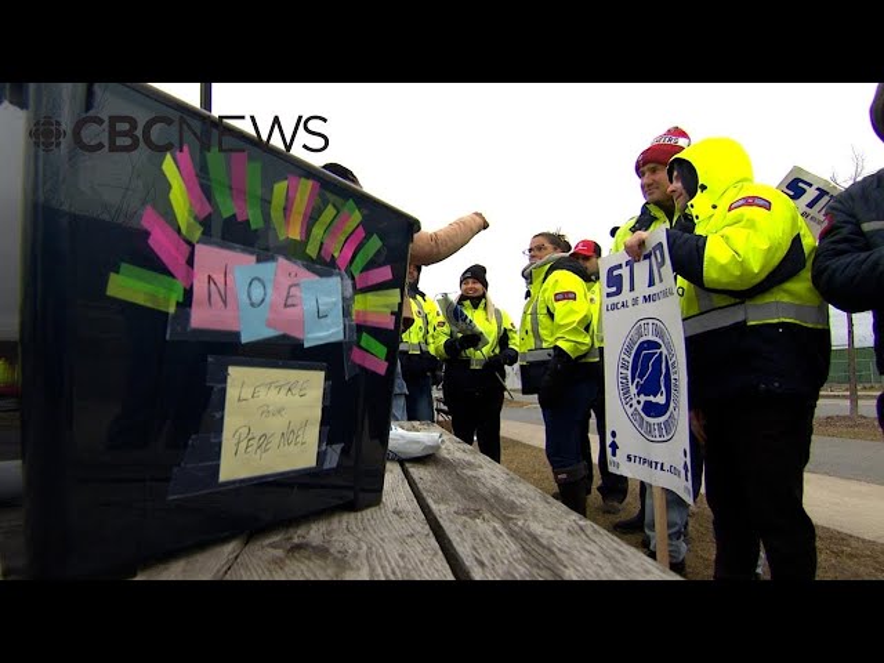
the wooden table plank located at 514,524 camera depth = 976 millimetres
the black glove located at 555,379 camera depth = 2577 millimetres
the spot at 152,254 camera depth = 753 millimetres
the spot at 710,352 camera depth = 1530 millimetres
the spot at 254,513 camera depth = 889 millimetres
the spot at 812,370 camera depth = 1414 millimetres
